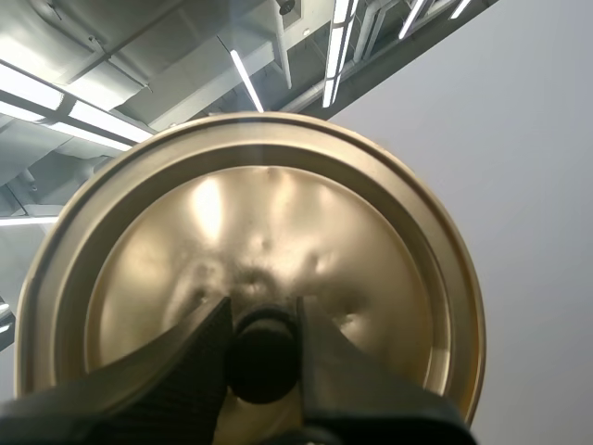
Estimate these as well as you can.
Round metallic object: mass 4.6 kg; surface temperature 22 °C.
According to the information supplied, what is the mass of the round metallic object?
4.6 kg
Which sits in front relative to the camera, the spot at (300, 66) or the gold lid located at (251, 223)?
The gold lid located at (251, 223).
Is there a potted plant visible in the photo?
No, there is not.
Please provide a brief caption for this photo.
Round gold-coloured metal object beneath ceiling lights
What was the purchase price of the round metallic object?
The photo cannot show its price.
